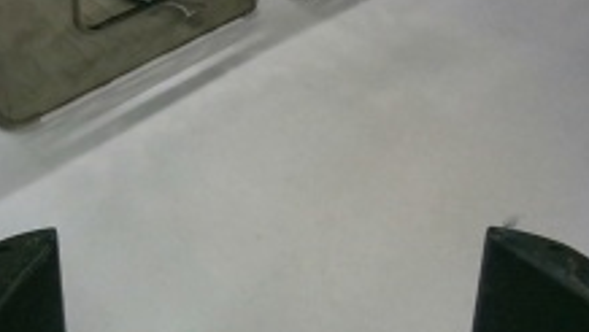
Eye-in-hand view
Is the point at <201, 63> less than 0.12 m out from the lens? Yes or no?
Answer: No
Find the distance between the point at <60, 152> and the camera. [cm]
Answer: 21.6
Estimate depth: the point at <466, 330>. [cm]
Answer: 20.0
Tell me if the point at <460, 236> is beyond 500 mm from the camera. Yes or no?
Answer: No
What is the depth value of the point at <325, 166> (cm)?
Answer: 24.2
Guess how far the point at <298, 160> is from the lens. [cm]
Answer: 24.0
